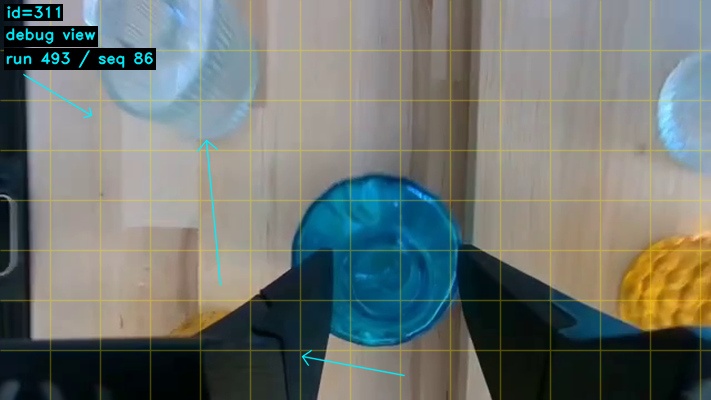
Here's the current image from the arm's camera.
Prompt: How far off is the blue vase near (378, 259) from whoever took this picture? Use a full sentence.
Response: The range from the camera to the blue vase near (378, 259) is 4.4 in.

